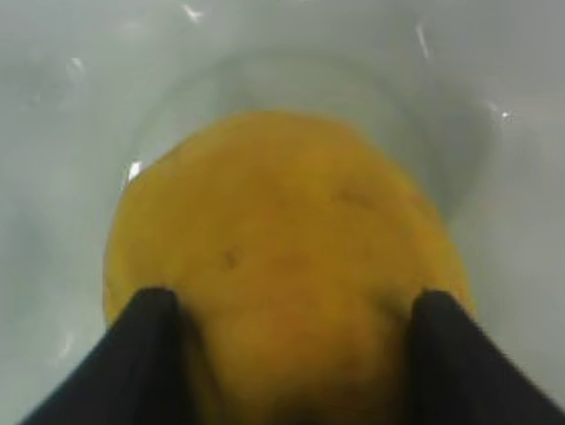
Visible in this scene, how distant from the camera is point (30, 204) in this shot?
0.695 feet

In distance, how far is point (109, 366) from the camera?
96 mm

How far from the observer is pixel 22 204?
8.31 inches

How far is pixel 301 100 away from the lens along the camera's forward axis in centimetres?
21.9

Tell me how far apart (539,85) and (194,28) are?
9.5 centimetres

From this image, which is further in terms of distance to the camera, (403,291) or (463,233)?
(463,233)

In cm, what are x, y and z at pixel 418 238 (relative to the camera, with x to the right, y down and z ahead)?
(2.4, 0.5, 14.2)

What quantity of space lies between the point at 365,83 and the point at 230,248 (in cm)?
11.6

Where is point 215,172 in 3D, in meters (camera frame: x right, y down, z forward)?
(-0.011, -0.006, 0.130)

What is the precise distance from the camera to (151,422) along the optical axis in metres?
0.100

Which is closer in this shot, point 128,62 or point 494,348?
point 494,348

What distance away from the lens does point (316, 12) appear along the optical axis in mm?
215

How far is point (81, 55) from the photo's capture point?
0.683ft

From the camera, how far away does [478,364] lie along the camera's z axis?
9.6 cm

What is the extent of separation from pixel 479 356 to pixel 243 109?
0.132 meters

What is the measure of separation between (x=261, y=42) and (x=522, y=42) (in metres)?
0.071

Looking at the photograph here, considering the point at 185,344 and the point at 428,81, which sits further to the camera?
the point at 428,81

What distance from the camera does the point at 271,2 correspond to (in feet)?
0.698

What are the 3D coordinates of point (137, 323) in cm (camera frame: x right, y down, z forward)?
(-1.9, 1.4, 10.7)

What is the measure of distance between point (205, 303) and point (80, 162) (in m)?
0.114

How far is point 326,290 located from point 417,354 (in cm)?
1.4
